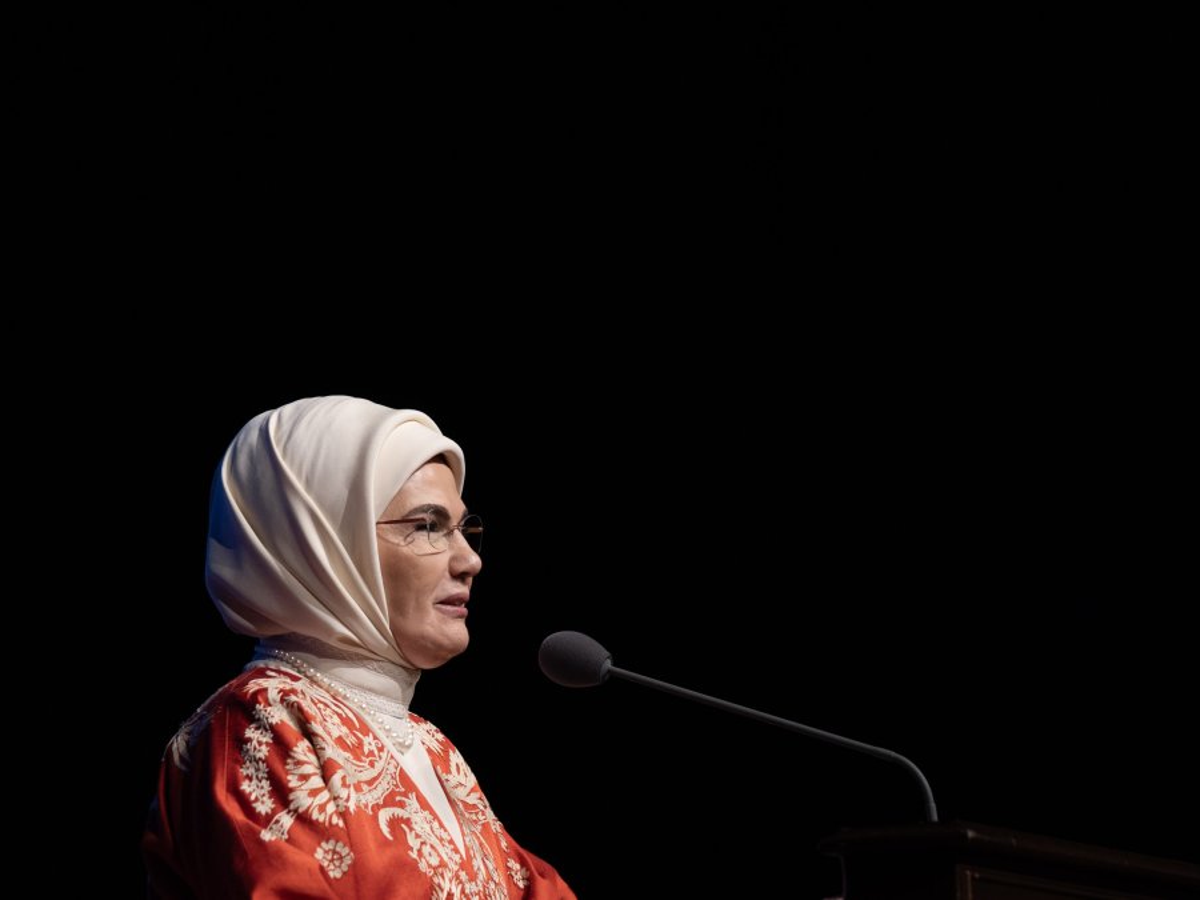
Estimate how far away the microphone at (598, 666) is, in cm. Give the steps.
Edges: (539, 648), (934, 794)
True size across the view ≈ 36.1 cm
Apparent size = √((934 − 539)² + (794 − 648)²) = 421 px
Focal length ≈ 7020 px
Depth = focal length × true size ÷ apparent size = 7020 × 36.1 ÷ 421 = 602.0 cm
